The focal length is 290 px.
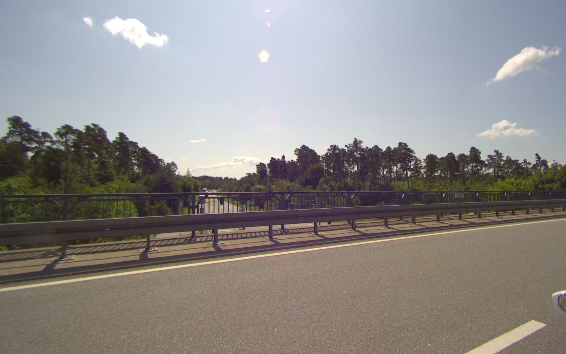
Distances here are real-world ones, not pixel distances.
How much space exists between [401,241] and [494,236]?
294 cm

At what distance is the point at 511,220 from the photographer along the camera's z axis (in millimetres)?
10937

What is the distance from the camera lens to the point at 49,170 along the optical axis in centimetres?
6320

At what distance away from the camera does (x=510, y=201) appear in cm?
1227

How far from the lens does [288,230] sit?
25.3 ft

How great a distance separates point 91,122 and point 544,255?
271ft

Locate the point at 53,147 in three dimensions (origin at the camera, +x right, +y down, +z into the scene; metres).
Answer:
(-51.85, -6.85, 65.05)

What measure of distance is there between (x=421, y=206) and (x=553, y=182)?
2590cm

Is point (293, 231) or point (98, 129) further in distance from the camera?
point (98, 129)

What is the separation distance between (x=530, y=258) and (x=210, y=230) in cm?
653

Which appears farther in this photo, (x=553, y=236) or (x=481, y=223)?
(x=481, y=223)

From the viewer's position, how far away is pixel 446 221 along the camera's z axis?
32.3 ft

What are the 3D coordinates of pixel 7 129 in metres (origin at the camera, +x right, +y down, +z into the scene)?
(-63.56, -10.87, 66.50)

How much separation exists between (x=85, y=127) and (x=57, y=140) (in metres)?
9.72

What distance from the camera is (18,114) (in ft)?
221

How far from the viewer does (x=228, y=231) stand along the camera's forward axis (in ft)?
24.5

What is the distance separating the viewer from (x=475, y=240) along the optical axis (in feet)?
24.0

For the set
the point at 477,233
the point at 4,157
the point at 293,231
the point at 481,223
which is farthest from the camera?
the point at 4,157

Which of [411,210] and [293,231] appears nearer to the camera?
[293,231]

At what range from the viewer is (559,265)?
5236 mm

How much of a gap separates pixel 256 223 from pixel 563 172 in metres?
34.8

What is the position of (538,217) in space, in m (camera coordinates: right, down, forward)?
(10.51, 1.52, 12.04)

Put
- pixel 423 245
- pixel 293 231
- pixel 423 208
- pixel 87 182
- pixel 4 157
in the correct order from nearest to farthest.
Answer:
pixel 423 245 < pixel 293 231 < pixel 423 208 < pixel 87 182 < pixel 4 157
